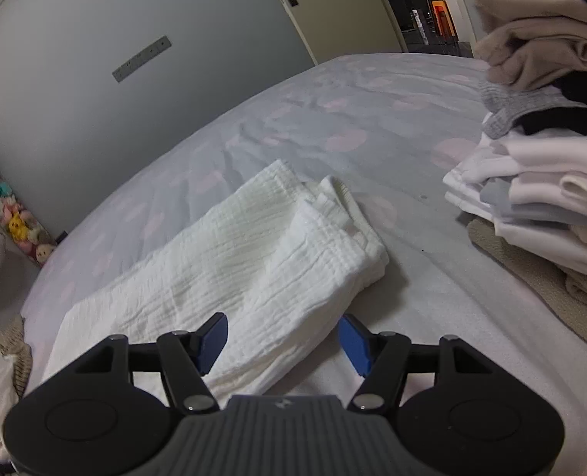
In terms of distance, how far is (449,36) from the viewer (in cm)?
224.8

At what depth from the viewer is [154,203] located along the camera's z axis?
60.6 centimetres

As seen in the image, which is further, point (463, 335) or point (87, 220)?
point (87, 220)

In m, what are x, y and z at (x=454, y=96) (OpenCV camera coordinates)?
(0.269, -0.238, 0.384)

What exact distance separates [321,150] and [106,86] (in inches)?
68.32

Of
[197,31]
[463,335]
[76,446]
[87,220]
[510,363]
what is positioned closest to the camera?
[76,446]

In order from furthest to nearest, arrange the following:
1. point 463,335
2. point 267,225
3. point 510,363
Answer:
point 267,225, point 463,335, point 510,363

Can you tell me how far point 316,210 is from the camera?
8.34 inches

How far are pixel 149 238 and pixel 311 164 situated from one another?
1.025 feet

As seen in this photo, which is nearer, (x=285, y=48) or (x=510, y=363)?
(x=510, y=363)

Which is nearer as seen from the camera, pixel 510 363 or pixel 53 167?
pixel 510 363

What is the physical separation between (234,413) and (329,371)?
14.4 centimetres

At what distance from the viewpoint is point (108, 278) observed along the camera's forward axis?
0.443m

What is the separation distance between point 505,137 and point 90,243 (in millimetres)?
893

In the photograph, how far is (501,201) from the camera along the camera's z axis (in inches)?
5.40

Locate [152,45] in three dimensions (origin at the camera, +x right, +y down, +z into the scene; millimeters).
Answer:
(-854, -1203, 1323)

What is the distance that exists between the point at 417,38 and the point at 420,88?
150.53 inches

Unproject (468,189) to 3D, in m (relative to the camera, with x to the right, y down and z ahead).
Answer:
(0.132, -0.038, 0.186)

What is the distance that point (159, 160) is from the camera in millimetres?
991

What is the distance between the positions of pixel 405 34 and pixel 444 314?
467.6 cm

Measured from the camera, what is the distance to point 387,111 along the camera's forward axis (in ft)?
1.410

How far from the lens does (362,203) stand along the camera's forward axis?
0.950 feet

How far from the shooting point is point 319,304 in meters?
0.177
